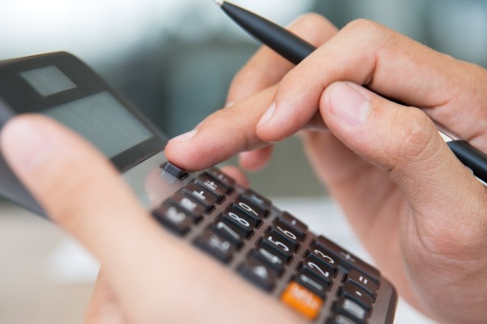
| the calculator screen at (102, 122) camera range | 31.6 centimetres |
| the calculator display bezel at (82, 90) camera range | 31.9 centimetres |
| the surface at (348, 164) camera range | 42.4 centimetres |
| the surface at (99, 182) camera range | 25.4 centimetres |
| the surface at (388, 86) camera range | 34.7 centimetres |
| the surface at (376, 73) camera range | 34.6 centimetres |
